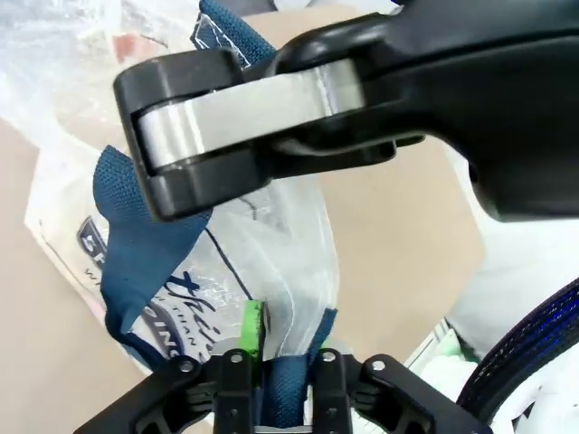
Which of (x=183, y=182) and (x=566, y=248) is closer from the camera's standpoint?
(x=183, y=182)

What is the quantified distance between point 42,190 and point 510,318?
5.489 feet

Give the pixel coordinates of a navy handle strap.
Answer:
[144,243]

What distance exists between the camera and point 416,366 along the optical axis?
654mm

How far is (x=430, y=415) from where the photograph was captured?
0.074 meters

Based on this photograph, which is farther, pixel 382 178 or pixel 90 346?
pixel 382 178

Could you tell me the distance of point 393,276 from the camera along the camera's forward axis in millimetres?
479

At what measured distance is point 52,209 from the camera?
29.6 cm

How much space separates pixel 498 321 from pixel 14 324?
1.704 meters

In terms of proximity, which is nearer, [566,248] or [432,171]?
[432,171]

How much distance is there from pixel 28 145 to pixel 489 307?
1688 mm

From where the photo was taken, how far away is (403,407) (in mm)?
85

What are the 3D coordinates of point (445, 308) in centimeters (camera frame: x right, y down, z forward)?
(27.8, 15.5, 52.5)

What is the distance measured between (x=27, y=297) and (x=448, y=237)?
645 mm

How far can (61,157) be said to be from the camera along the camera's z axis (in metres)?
0.307

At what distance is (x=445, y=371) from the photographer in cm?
62.3

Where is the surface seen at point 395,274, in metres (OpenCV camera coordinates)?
(0.163, 0.081, 0.482)

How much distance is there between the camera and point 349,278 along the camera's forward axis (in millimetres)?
444
